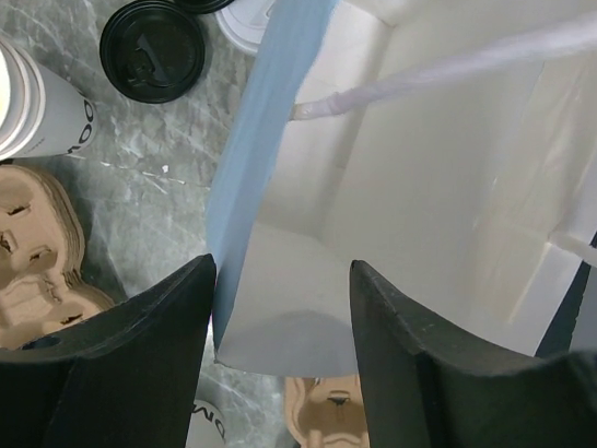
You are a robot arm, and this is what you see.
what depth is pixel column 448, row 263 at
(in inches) around 8.5in
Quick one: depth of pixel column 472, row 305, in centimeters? around 19.3cm
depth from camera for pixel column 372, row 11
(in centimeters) around 37.9cm
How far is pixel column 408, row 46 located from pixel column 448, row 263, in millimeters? around 205mm
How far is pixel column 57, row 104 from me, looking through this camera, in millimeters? around 307mm
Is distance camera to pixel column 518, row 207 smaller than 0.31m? yes
